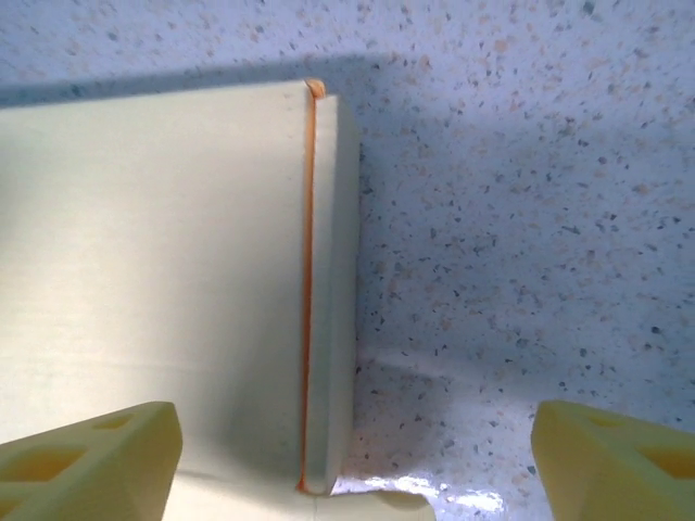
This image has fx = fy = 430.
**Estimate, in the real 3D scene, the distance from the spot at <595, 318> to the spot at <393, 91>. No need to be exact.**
10 cm.

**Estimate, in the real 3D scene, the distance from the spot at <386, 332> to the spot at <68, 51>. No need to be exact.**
17 cm.

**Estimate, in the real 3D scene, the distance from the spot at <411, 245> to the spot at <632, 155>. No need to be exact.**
7 cm.

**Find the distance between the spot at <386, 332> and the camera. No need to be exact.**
14 cm.

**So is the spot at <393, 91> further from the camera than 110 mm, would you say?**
Yep.

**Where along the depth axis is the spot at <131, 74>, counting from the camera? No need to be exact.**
17 cm.

